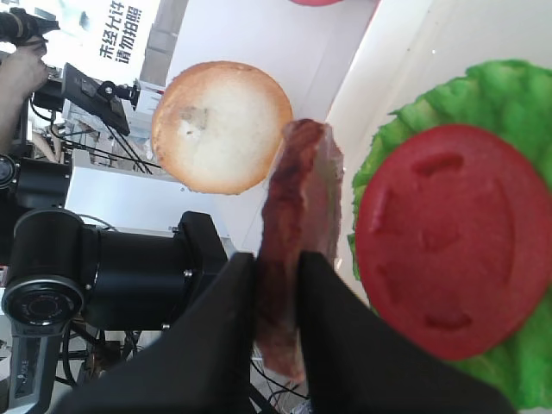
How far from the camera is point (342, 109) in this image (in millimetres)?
236

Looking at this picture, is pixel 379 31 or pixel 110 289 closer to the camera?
pixel 379 31

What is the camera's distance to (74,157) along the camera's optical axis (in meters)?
0.88

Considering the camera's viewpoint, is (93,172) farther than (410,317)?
Yes

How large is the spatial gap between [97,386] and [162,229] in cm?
94.5

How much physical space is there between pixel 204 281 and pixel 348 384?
35.7cm

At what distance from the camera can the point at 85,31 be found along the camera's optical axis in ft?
8.57

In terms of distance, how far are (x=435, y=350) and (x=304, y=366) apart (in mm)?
62

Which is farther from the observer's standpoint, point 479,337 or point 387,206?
point 387,206

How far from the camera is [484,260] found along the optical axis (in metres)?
0.14

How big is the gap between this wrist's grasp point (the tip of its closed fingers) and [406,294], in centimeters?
6.5

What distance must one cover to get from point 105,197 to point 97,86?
1.467 feet

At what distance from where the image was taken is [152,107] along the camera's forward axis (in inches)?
46.07

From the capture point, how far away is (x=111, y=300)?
39.0 cm

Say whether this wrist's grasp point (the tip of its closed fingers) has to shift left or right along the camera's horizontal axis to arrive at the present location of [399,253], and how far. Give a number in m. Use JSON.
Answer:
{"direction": "right", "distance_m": 0.049}

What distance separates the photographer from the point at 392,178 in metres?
0.17

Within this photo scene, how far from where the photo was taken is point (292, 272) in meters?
0.11

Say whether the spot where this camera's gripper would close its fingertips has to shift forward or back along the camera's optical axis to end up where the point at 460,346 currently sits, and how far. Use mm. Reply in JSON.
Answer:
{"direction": "forward", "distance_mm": 19}

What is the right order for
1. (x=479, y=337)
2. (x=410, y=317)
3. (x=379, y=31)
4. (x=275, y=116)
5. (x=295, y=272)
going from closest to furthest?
1. (x=295, y=272)
2. (x=479, y=337)
3. (x=410, y=317)
4. (x=379, y=31)
5. (x=275, y=116)

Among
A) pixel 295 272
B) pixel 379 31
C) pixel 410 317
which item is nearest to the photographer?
pixel 295 272

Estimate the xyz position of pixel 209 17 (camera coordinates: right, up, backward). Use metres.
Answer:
(-0.080, 0.203, -0.489)

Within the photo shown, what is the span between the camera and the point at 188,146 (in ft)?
0.90

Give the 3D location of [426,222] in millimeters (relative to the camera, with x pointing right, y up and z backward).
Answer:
(56, -11, -159)

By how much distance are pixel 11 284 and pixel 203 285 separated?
0.514ft

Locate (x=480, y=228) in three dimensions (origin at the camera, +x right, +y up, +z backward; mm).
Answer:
(67, -11, -140)

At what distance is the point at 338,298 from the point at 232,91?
207 mm

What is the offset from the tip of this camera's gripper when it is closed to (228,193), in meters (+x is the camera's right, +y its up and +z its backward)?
(-0.036, 0.025, -0.183)
